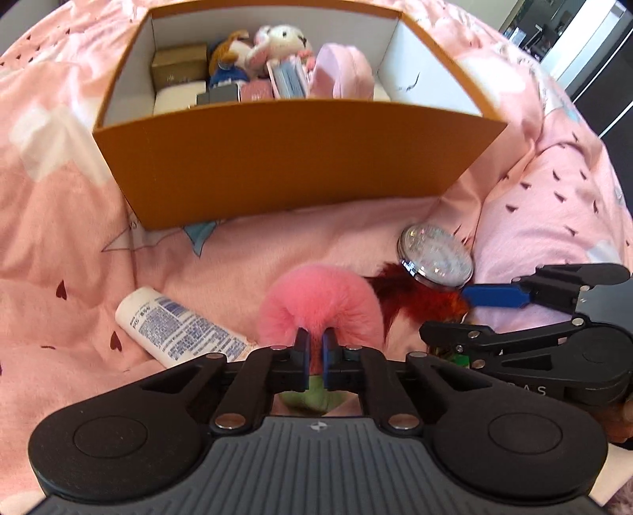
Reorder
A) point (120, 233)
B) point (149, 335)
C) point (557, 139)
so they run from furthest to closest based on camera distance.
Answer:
1. point (557, 139)
2. point (120, 233)
3. point (149, 335)

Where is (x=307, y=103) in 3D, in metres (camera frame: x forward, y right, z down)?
(0.145, -0.005, -0.088)

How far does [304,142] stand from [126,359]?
189 millimetres

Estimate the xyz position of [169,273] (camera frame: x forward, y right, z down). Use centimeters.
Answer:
(21.2, -11.6, 0.7)

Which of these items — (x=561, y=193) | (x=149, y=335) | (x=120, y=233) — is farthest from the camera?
(x=561, y=193)

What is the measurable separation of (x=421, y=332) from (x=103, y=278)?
0.761 feet

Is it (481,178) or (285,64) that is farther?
(481,178)

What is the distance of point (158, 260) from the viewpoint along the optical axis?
8.31 inches

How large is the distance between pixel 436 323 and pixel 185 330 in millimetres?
163

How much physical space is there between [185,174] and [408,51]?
0.296m

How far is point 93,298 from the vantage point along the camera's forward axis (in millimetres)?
171

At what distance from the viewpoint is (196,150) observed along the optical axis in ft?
0.504

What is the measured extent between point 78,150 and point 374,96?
33.5cm

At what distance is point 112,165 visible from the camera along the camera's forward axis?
13.8cm

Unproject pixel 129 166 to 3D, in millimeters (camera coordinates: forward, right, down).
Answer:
(145, -114, -59)

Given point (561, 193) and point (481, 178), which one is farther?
point (481, 178)

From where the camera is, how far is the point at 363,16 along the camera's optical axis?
25.6 centimetres

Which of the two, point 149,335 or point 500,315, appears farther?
point 500,315

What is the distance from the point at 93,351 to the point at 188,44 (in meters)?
0.313

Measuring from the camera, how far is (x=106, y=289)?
179 mm

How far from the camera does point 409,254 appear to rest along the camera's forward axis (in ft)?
0.749

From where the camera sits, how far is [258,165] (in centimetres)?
18.4

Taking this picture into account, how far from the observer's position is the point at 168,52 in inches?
8.77
